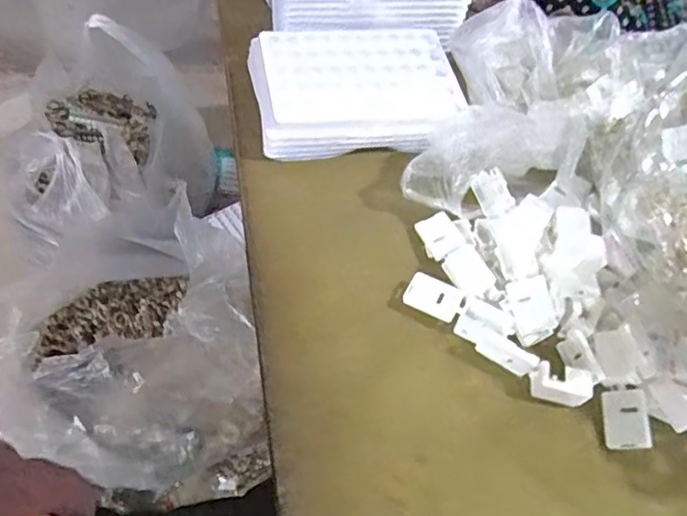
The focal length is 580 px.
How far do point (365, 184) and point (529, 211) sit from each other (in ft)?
0.312

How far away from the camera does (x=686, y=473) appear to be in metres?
0.270

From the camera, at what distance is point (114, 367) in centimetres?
69.5

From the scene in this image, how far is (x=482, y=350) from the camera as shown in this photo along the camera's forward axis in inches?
11.46

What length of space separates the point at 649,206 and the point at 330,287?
0.162m

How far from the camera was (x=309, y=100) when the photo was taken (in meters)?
0.351

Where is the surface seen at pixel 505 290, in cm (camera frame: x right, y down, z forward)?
(8.3, 1.7, 29.9)

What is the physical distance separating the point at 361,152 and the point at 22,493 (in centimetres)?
24.6

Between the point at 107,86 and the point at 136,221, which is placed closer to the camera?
the point at 136,221

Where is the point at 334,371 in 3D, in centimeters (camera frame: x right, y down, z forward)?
(-0.5, 5.5, 28.2)

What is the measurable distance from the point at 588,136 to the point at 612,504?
0.182 meters

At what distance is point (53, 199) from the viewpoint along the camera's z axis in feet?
2.723

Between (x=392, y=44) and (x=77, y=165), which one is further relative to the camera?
(x=77, y=165)

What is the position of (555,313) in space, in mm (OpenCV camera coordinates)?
(107, 28, 293)

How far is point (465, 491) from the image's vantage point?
0.254 meters

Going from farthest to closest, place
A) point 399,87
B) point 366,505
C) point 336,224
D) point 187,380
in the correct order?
point 187,380 → point 399,87 → point 336,224 → point 366,505

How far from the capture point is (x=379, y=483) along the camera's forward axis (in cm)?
25.1

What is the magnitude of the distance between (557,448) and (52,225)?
2.543ft

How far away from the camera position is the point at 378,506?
24.6cm

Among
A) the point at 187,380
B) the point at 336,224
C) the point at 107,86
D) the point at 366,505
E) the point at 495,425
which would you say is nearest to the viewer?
the point at 366,505

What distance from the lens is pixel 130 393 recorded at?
0.721m

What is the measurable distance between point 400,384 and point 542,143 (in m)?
0.152

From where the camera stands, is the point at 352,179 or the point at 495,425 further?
the point at 352,179
